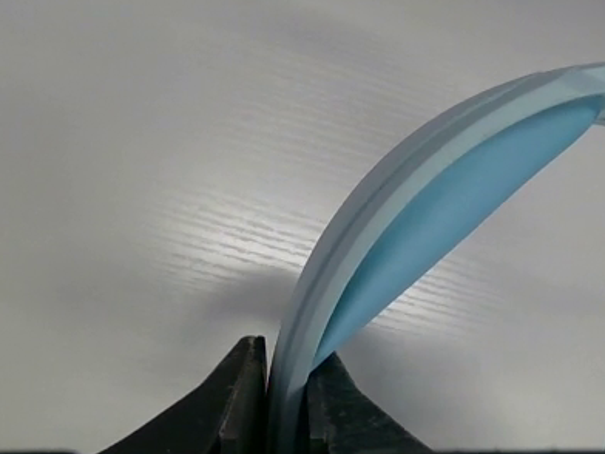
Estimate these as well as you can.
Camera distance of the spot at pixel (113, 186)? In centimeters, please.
It's 27.8 centimeters away.

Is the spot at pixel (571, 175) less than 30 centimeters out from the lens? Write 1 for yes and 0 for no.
0

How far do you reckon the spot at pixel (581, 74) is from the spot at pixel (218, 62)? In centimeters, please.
Roughly 21.2 centimeters in a straight line.

